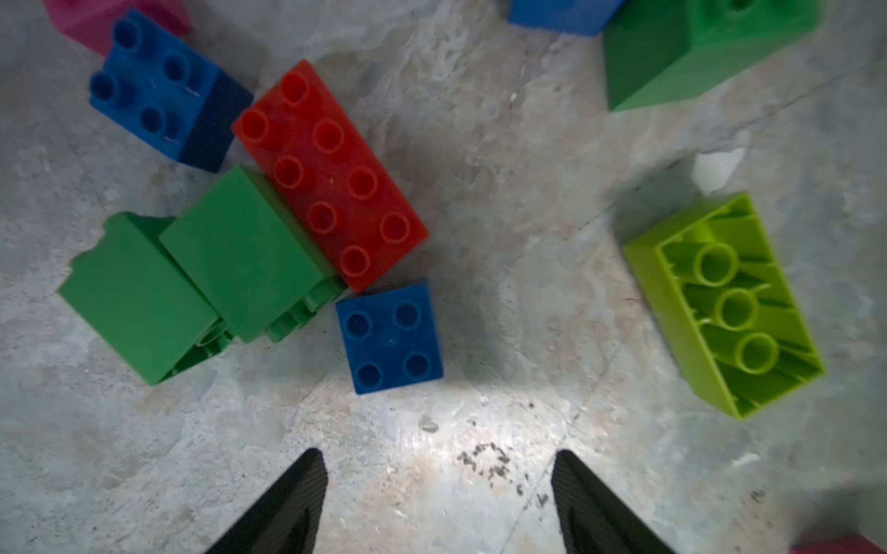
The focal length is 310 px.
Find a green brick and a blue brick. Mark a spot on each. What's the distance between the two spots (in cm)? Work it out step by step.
Green brick: pixel (703, 264), depth ≈ 10.6 cm
Blue brick: pixel (158, 89), depth ≈ 9.8 cm
Difference across the image ≈ 18.6 cm
Depth difference = 10.6 − 9.8 = 0.8 cm
Distance = √(difference across the image² + depth difference²) = √(18.6² + 0.8²) = 18.6 cm
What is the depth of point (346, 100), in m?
0.115
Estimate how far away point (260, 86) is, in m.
0.115
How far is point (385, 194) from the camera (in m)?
0.100
